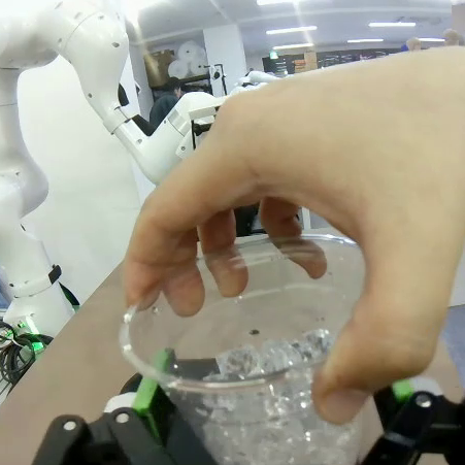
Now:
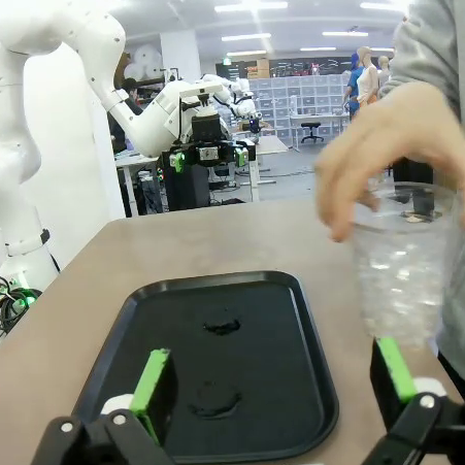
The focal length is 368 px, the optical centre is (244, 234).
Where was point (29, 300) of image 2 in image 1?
[37, 348]
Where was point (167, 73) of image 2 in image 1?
[212, 70]
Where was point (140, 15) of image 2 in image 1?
[181, 11]
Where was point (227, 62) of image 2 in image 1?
[274, 56]
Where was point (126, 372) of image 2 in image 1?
out of view
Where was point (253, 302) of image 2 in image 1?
hidden
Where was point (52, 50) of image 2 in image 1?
[48, 60]
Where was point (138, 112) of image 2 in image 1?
[149, 133]
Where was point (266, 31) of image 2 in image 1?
[311, 23]
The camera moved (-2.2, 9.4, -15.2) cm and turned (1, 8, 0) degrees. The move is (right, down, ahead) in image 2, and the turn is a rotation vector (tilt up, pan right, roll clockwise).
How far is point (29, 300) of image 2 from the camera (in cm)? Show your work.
Same point in image 1: (37, 348)
Lens distortion: too large to triangulate
Depth ≈ 74.8 cm
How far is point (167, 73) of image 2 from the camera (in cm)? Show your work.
Same point in image 1: (212, 70)
Lens distortion: too large to triangulate
Depth ≈ 509.9 cm
